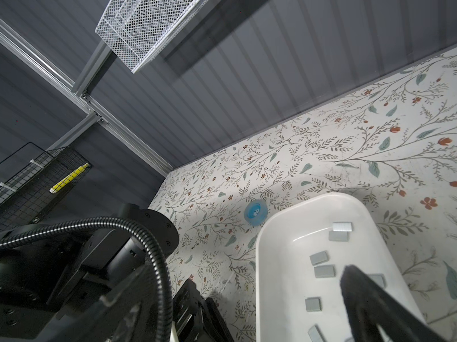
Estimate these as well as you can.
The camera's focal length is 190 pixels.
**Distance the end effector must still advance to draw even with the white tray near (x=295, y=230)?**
18.0 centimetres

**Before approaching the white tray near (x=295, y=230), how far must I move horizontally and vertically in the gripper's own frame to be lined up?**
8.2 centimetres right and 14.9 centimetres down

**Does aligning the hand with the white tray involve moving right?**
yes

